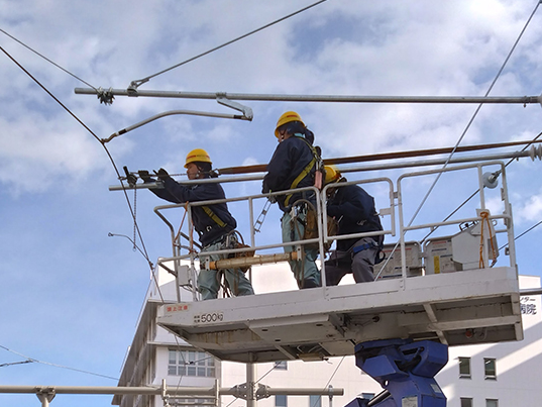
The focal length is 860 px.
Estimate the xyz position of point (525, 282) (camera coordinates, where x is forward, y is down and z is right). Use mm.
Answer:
(67379, 6147, 19848)

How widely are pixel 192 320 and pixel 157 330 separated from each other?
49082 millimetres

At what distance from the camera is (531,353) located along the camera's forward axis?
6427 centimetres

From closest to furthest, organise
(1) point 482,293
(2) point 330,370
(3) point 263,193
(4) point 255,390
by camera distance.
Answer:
(1) point 482,293 → (3) point 263,193 → (4) point 255,390 → (2) point 330,370

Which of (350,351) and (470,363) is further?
(470,363)

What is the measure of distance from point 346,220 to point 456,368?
2108 inches

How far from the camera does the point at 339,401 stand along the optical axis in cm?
6016

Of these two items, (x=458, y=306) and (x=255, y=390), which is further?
(x=255, y=390)

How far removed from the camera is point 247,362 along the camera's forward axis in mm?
11629

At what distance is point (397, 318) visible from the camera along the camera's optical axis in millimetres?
9974

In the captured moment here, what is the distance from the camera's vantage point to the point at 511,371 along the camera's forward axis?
2490 inches

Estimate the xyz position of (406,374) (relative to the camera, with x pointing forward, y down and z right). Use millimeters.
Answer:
(9736, 1929, 1529)

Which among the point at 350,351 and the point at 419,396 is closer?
the point at 419,396

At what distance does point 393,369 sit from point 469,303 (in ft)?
3.72

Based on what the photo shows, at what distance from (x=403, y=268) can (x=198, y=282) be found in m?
2.96

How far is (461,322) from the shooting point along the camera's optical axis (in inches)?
384

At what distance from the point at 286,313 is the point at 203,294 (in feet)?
5.22

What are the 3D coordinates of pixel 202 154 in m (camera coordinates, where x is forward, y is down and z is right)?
(12.09, -0.70, -0.97)

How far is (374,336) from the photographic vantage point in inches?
400

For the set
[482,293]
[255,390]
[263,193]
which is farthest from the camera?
[255,390]

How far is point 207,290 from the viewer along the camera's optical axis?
11.0 m

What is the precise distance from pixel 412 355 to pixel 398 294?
93 centimetres

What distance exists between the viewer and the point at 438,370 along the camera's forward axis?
9929mm
